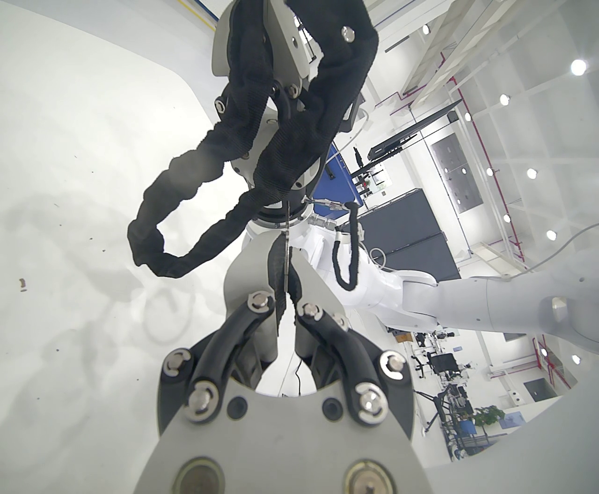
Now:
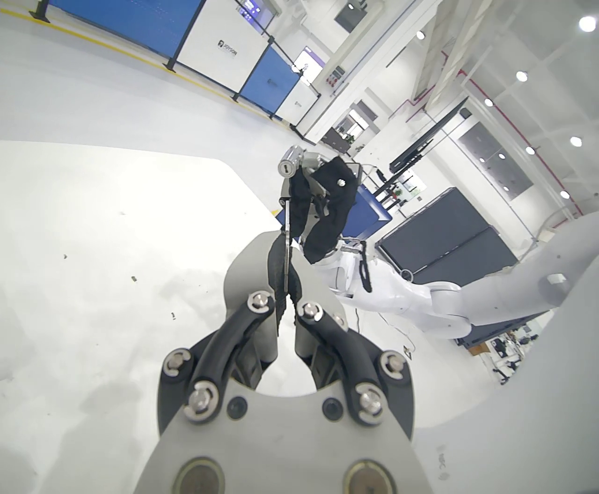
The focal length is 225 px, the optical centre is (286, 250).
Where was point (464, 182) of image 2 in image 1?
[426, 187]
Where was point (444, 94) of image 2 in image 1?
[432, 96]
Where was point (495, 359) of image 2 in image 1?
[414, 347]
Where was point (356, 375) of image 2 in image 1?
on the gripper
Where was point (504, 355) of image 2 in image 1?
[422, 345]
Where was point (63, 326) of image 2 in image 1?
out of view
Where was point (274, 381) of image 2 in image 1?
hidden
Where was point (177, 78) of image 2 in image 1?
out of view
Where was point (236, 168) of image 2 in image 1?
[204, 110]
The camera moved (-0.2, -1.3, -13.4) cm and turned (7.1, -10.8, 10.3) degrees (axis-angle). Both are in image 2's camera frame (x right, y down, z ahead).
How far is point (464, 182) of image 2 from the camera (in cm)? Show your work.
Same point in image 1: (426, 187)
Lens distortion: too large to triangulate
Depth ≈ 522.9 cm
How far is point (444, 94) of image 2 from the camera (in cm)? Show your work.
Same point in image 1: (432, 96)
Lens distortion: too large to triangulate
Depth ≈ 526.7 cm
